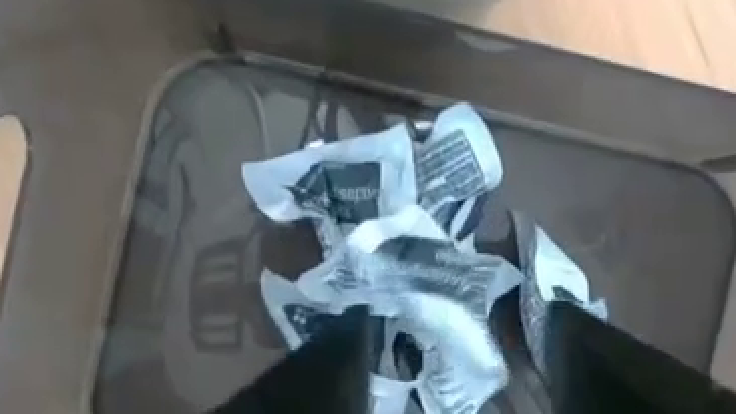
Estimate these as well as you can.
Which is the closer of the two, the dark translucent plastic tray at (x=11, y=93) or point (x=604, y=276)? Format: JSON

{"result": "dark translucent plastic tray at (x=11, y=93)"}

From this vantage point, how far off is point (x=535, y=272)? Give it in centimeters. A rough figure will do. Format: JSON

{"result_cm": 17}

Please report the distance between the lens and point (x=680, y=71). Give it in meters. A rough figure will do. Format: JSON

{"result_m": 0.19}

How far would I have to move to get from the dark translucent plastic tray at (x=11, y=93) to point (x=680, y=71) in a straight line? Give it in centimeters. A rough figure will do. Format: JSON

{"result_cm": 17}

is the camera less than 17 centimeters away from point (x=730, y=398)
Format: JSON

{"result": true}

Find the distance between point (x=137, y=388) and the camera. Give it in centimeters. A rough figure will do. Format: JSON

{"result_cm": 18}

